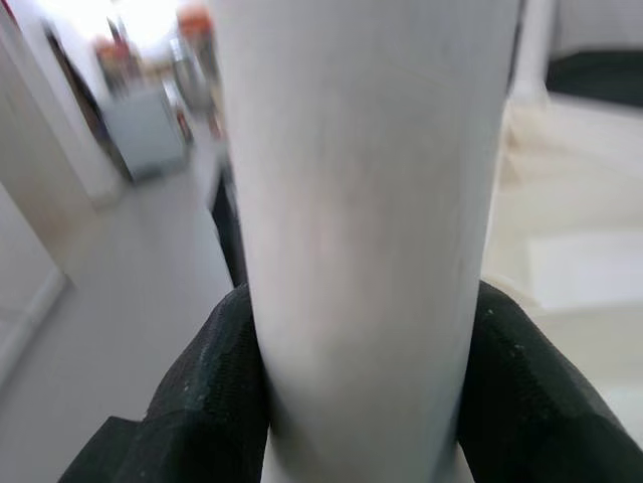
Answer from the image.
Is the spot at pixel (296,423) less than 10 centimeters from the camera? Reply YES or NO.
YES.
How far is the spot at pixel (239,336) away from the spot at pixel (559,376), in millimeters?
That's roughly 48 millimeters.
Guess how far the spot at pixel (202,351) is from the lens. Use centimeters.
Approximately 6.4 centimeters.
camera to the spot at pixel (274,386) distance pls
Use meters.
0.067 meters from the camera.
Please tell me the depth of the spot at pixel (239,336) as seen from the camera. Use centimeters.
Around 6.6 centimeters.
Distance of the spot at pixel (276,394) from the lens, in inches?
Somewhere near 2.7 inches.
